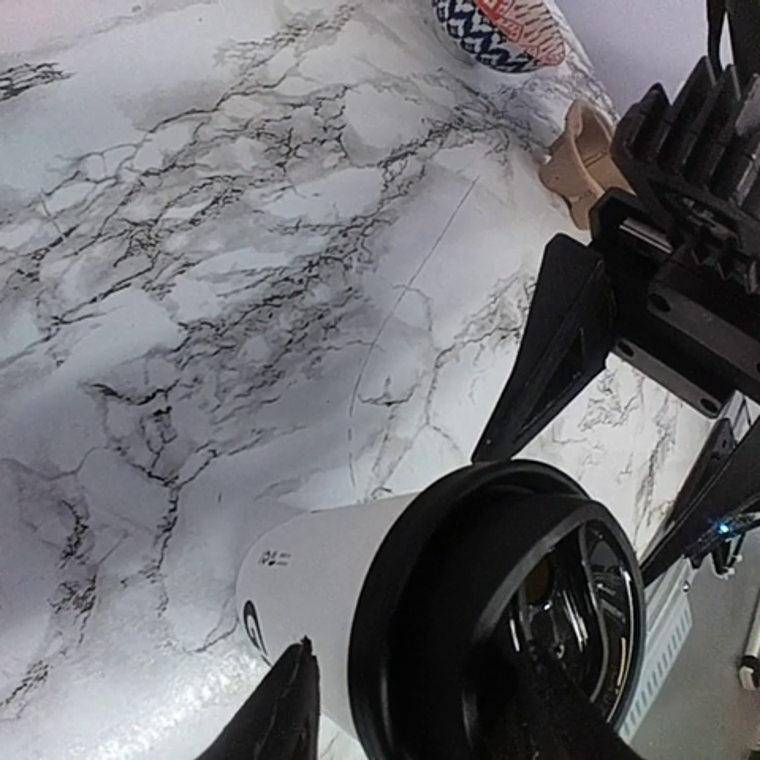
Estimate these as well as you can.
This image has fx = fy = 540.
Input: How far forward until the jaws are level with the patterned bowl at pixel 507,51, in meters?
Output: 0.296 m.
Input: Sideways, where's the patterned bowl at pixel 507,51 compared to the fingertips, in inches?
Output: Right by 2.4 in.
